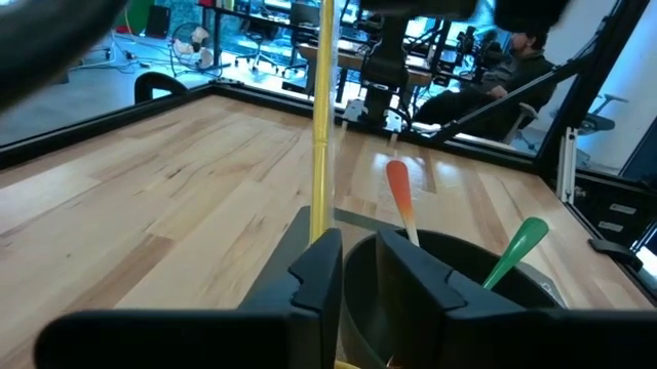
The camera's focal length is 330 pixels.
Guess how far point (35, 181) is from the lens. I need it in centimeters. 35 cm.
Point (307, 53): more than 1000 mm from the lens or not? Yes.
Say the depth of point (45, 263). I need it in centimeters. 26 cm.
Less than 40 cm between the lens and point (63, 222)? Yes.
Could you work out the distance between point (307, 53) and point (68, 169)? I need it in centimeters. 176 cm.
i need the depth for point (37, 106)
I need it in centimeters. 259 cm.
